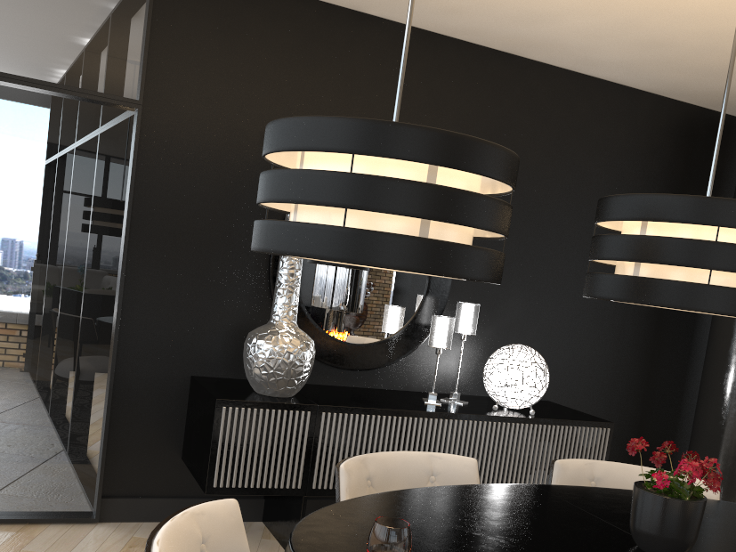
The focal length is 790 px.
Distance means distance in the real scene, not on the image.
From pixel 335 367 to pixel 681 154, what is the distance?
2668 millimetres

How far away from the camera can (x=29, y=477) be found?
12.0 ft

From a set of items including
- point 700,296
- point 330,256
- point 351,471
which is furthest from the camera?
point 351,471

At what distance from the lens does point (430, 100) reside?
4.41 m

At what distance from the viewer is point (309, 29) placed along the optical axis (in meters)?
4.11

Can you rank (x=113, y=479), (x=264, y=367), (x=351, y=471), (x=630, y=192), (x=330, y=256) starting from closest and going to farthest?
1. (x=330, y=256)
2. (x=351, y=471)
3. (x=264, y=367)
4. (x=113, y=479)
5. (x=630, y=192)

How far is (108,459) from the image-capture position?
12.5 ft

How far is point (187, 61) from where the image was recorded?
3.88 metres

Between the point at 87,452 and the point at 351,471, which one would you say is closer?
the point at 351,471

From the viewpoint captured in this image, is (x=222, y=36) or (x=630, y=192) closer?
(x=222, y=36)

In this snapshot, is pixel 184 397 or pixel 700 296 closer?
pixel 700 296

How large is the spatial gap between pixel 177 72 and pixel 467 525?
8.88 ft

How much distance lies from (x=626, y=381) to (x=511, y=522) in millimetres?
3206

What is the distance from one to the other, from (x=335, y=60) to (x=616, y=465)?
245 centimetres

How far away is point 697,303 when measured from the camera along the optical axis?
180 centimetres

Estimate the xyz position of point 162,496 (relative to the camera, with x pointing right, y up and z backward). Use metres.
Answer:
(-1.06, -1.13, -3.93)

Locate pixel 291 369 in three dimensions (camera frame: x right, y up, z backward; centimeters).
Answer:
(-35, -43, -361)

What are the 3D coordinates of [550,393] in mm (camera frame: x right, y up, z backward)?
(1136, -734, -4862)

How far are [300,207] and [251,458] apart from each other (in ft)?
7.10

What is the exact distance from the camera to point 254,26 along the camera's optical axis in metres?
4.00

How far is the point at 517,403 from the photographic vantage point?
415cm

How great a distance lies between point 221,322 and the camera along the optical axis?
13.2 ft

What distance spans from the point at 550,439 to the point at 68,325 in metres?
2.52
